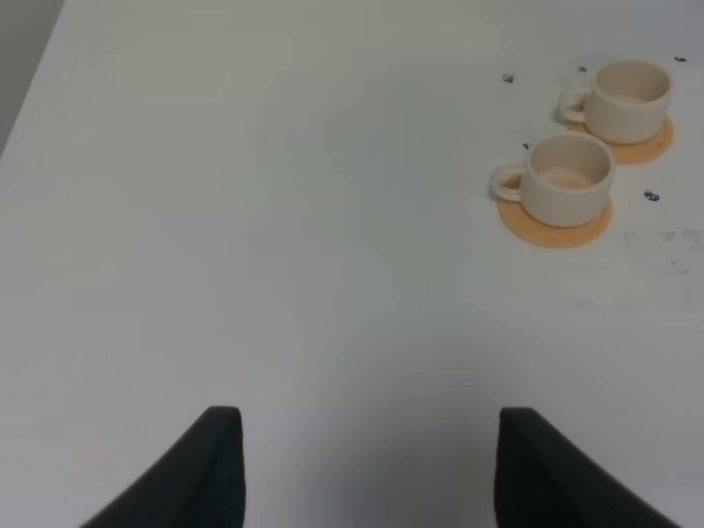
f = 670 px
Prompt: For this image, is the camera closer to point 631,19 or not, when compared with point 658,200? Yes or no?
Response: No

Prompt: I want to know how far point 304,462 is from the camera. In centimeters, please.
Response: 33.7

Prompt: From the camera's viewpoint, is point 132,55 closer in than point 372,349? Yes or no?
Response: No

